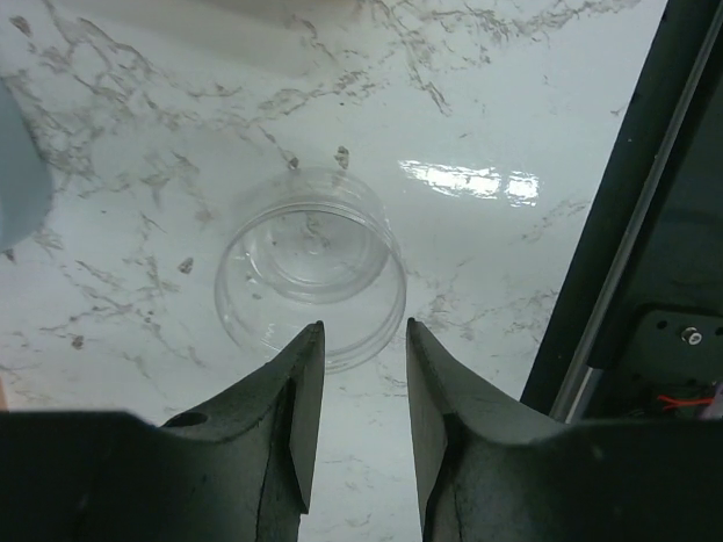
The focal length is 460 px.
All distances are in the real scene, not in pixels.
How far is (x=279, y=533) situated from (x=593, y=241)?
0.246m

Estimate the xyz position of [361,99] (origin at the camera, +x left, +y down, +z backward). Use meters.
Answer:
(0.000, -0.083, -0.219)

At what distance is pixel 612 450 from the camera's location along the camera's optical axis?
0.032 metres

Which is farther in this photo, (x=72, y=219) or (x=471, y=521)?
(x=72, y=219)

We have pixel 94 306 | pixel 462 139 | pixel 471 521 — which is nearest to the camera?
pixel 471 521

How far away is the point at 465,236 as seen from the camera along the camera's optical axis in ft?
0.827

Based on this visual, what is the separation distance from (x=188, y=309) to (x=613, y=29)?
263mm

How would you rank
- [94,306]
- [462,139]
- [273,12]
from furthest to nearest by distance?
[94,306] > [462,139] > [273,12]

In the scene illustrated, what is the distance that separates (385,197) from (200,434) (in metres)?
0.192

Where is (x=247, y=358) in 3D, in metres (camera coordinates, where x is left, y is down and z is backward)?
(0.070, 0.053, -0.280)

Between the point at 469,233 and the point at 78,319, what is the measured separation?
0.229 metres

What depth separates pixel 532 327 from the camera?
0.281m

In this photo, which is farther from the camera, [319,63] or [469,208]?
[469,208]

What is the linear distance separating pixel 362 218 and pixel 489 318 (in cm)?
10.1

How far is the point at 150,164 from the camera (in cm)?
22.8

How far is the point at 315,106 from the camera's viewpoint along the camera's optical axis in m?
0.219

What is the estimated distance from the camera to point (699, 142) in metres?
0.234

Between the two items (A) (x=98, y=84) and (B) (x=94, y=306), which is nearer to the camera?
(A) (x=98, y=84)

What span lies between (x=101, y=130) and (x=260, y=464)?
21.4 cm

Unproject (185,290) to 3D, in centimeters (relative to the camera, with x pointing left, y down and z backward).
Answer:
(10.0, 1.1, -25.9)

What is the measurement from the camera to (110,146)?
8.78 inches

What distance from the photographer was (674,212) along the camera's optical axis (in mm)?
251

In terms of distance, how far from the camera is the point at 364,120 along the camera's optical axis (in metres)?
0.223
